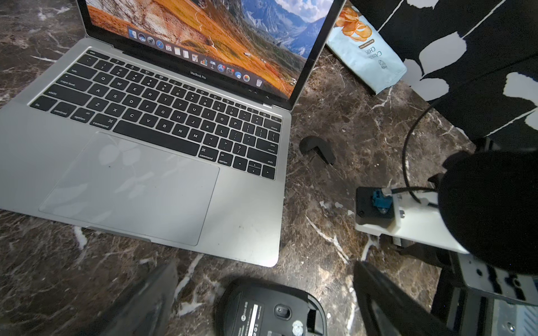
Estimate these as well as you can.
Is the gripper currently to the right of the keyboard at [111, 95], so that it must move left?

yes

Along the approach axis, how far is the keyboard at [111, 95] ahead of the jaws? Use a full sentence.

The approach-axis offset between the TCP and the keyboard at [111, 95] is 17.6 centimetres.

